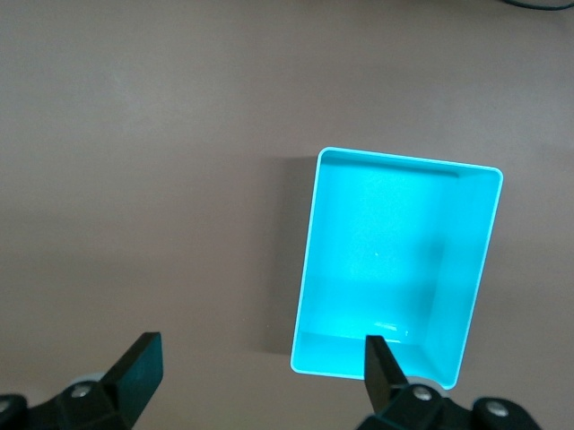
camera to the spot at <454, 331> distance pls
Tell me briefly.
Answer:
Roughly 0.492 m.
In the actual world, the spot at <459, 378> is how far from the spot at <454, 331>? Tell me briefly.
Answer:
Approximately 0.171 m.
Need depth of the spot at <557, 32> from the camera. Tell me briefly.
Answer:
0.516 m.
